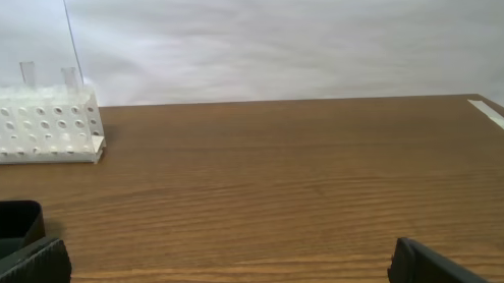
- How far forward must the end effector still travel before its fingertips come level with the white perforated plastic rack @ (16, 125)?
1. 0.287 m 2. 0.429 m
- 1. 0.287 m
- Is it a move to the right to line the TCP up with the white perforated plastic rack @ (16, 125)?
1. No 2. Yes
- 1. No
